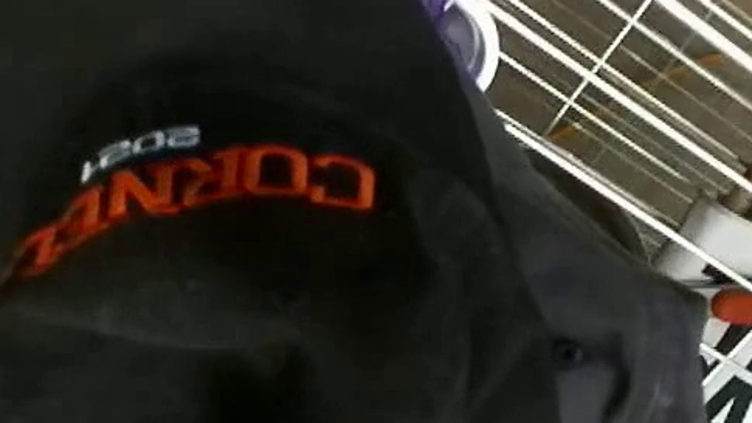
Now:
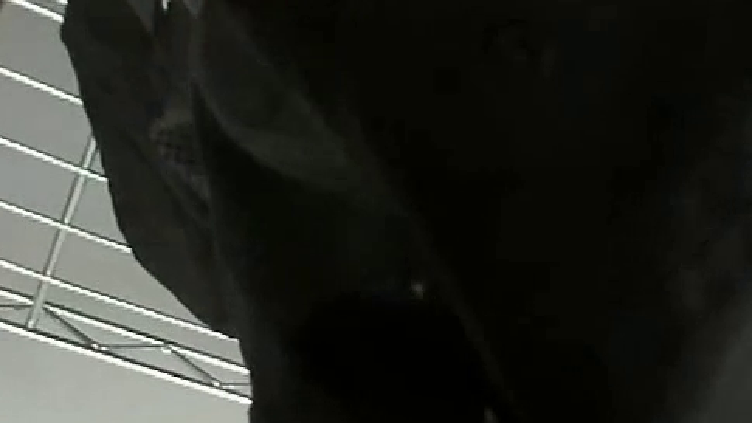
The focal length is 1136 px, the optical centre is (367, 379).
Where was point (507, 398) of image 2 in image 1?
moved
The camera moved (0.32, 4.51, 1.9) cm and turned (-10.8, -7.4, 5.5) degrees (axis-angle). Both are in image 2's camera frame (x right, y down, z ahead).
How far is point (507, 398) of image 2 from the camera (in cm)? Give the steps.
Match in image 1: it moved, so can't triangulate
Depth ≈ 13.6 cm
